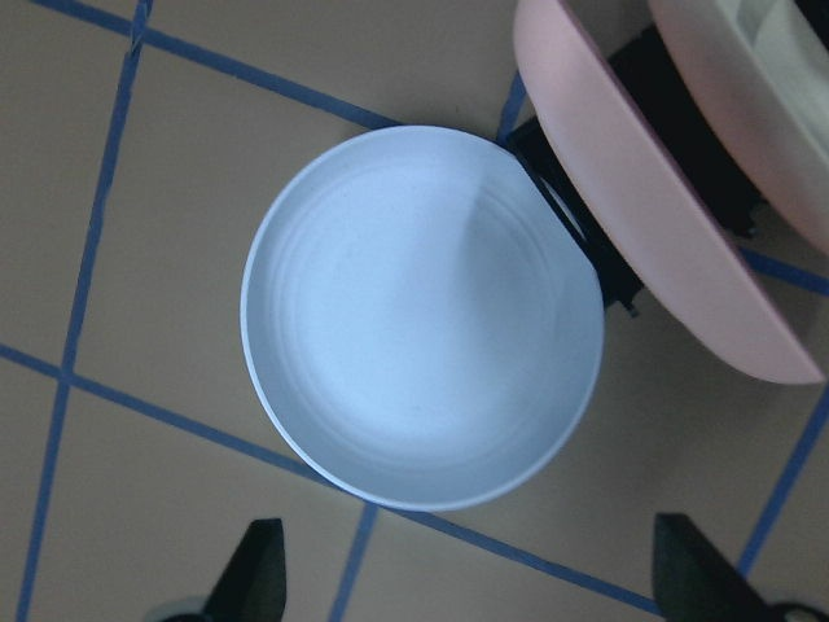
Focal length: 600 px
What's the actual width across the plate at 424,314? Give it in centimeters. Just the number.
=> 19.3
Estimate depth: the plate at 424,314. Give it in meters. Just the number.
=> 0.366
